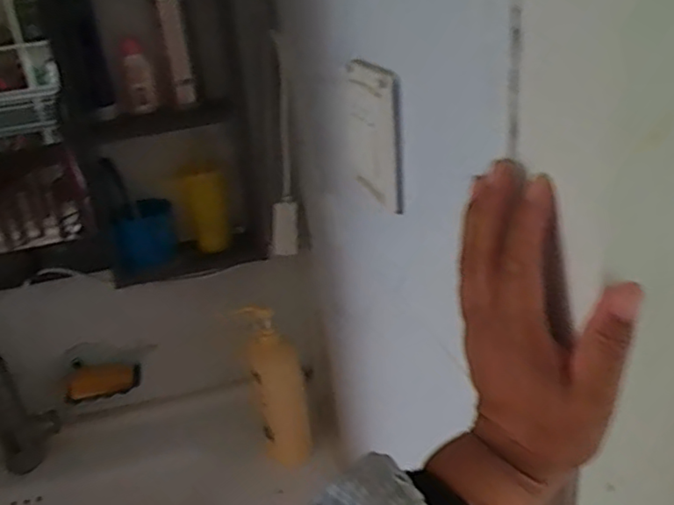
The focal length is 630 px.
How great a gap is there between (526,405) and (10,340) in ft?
2.96

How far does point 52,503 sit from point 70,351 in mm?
249

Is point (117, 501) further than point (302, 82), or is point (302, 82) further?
point (117, 501)

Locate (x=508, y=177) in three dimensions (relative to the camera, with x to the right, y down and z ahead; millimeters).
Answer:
(90, -39, 337)

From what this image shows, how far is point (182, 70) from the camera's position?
0.89 metres

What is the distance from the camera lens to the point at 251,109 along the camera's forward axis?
967mm

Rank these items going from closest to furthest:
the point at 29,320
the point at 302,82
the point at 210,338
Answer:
the point at 302,82
the point at 29,320
the point at 210,338

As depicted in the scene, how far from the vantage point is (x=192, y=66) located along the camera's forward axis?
0.93m

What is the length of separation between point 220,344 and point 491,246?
840mm

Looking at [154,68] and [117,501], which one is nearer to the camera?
[154,68]

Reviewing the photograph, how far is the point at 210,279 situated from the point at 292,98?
0.33 meters

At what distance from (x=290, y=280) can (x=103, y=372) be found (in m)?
0.36

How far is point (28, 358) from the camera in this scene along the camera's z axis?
3.288ft

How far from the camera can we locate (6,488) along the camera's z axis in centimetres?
97.9

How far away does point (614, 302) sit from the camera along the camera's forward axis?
30.5 cm

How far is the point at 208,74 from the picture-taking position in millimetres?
956

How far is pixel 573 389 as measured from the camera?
0.31 metres

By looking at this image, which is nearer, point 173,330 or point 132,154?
point 132,154

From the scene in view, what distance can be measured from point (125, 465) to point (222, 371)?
22.9 cm

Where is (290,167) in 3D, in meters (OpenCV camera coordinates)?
(-0.070, -0.125, 0.922)

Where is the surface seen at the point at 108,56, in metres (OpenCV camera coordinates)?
(-0.375, -0.322, 1.004)

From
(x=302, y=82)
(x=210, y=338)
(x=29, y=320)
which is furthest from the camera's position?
(x=210, y=338)

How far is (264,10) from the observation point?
0.90 meters
